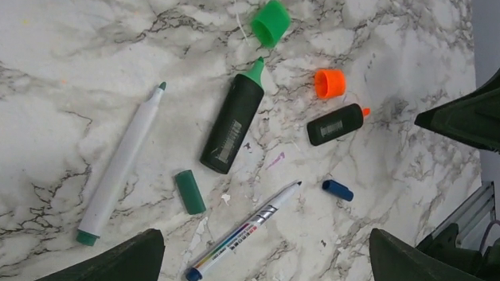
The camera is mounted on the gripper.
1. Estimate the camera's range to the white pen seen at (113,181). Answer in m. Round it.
about 0.20 meters
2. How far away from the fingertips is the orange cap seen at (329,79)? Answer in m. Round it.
about 0.23 meters
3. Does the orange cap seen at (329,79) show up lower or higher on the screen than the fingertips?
higher
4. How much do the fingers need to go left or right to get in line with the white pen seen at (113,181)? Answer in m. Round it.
left: 0.09 meters
